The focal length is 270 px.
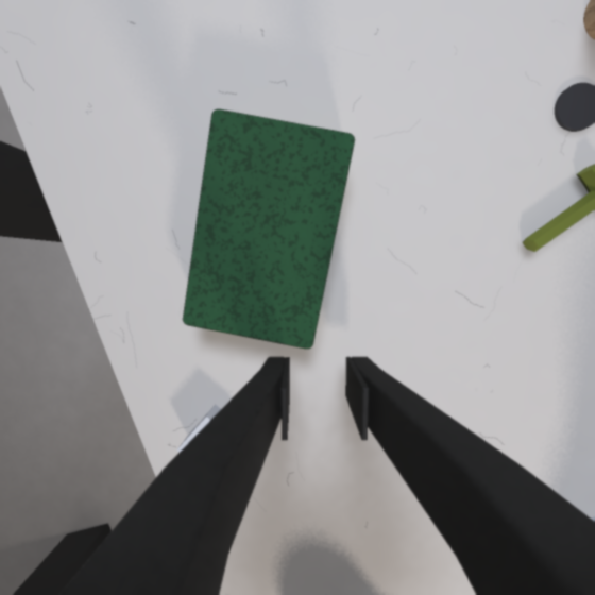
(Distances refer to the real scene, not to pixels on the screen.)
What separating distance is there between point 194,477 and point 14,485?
1.535 m

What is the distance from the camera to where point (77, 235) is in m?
0.155

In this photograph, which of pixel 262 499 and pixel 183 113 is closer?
pixel 183 113

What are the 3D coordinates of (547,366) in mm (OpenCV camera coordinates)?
(142, 39, 153)

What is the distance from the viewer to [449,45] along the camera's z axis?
13.6cm

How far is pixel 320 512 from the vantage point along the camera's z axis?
16.9 centimetres

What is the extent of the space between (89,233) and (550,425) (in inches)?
11.38

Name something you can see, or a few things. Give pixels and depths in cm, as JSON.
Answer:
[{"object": "hex key", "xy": [566, 215], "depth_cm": 13.7}, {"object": "coin", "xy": [576, 107], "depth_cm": 13.6}, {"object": "sponge", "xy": [266, 227], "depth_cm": 12.6}]

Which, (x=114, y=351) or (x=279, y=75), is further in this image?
(x=114, y=351)

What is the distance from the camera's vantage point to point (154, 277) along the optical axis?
0.156m

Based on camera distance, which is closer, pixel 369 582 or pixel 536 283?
pixel 536 283

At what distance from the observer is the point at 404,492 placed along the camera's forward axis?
0.541 ft

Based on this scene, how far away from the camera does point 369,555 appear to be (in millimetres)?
171

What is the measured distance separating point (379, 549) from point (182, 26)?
323 mm

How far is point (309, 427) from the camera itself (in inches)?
6.40

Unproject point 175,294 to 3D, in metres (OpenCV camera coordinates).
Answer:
(-0.071, -0.002, 0.156)

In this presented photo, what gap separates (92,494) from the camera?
3.233 ft

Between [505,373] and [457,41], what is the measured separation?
0.584 feet
